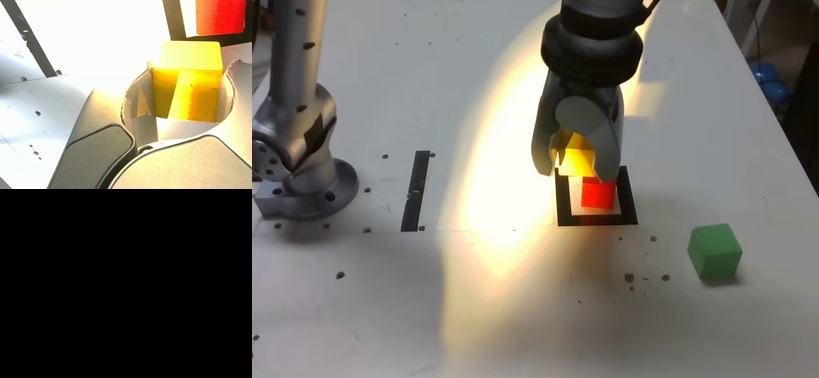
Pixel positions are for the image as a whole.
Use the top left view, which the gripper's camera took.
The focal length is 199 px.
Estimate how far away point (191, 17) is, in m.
0.210
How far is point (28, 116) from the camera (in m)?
0.338
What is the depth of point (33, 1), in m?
0.230
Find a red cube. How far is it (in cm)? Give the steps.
Location: (221, 7)
Edges: (195, 7), (245, 6)
Apparent size = √((245 − 195)² + (7 − 6)²) = 50 px
Physical size ≈ 4.0 cm
Depth = focal length × physical size / apparent size = 199 × 4.0 / 50 = 15.9 cm
